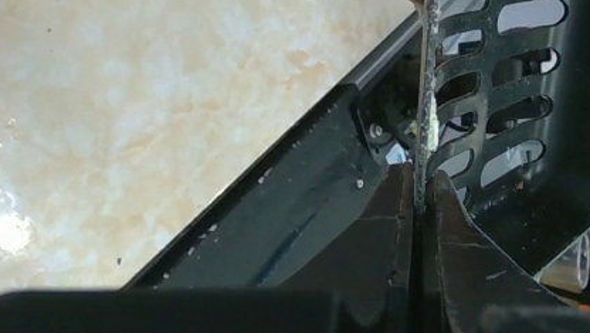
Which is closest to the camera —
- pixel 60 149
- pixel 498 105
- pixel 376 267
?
pixel 376 267

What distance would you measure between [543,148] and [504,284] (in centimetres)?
12.1

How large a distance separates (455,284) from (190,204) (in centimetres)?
34.8

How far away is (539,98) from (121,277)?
0.276 metres

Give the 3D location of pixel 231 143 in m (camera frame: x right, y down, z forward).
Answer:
(-0.041, -0.017, 0.442)

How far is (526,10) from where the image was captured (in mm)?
166

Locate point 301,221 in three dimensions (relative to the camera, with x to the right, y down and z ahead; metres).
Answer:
(0.007, 0.043, 0.504)

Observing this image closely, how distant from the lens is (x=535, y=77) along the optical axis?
0.173 m

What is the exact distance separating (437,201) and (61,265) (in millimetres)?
279

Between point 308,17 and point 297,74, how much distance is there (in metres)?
0.050

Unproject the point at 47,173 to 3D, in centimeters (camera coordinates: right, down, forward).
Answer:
(-12.2, 0.2, 34.0)

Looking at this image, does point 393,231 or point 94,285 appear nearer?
point 393,231

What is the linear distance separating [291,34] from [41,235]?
0.235 metres

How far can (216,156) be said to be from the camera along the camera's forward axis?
1.417 feet

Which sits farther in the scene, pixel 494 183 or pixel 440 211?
pixel 494 183

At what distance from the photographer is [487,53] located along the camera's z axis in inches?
6.13

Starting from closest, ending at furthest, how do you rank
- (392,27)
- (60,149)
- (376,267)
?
(376,267) → (60,149) → (392,27)

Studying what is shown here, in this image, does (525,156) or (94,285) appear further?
(94,285)

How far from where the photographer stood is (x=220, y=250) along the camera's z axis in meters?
0.437

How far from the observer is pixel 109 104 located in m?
0.365

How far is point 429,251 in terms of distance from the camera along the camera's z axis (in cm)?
9.4

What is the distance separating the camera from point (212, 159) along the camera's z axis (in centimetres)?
42.9

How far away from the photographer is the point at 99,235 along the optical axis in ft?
1.200
